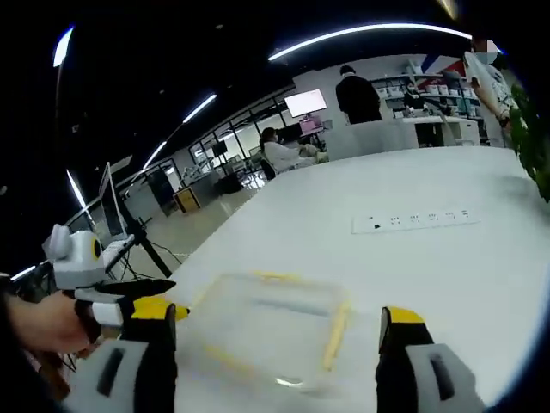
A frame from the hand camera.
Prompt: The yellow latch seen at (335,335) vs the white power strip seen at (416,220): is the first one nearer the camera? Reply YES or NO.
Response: YES

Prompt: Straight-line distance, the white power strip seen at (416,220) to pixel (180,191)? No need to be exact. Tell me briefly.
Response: The distance is about 528 cm.

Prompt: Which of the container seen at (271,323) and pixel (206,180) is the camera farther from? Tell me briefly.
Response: It's pixel (206,180).

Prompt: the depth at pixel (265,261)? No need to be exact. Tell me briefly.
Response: Looks like 36 cm.

